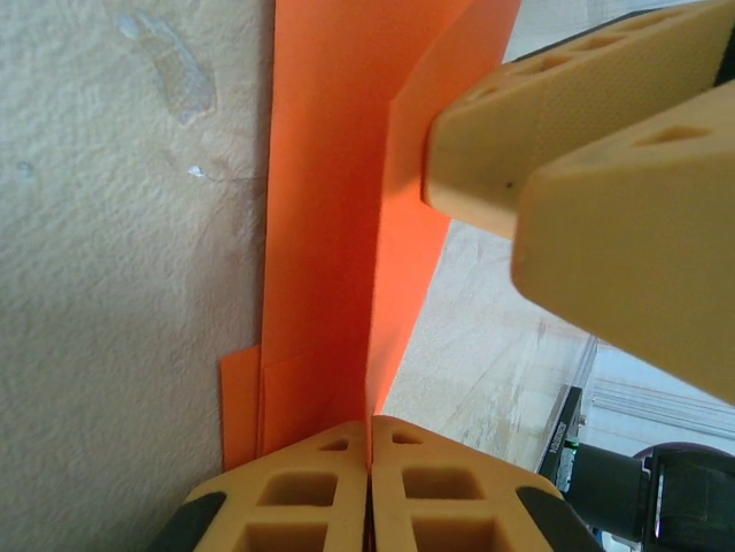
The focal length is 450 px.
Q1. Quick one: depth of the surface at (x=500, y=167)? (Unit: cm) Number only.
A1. 7.7

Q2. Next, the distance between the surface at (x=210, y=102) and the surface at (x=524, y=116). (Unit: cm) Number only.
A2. 5.1

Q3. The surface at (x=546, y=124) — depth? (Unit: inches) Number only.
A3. 3.0

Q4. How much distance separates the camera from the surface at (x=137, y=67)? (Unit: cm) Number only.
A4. 5.4

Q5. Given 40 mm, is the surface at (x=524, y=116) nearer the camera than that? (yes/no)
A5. No

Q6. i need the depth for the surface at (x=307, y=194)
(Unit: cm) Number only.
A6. 8.0

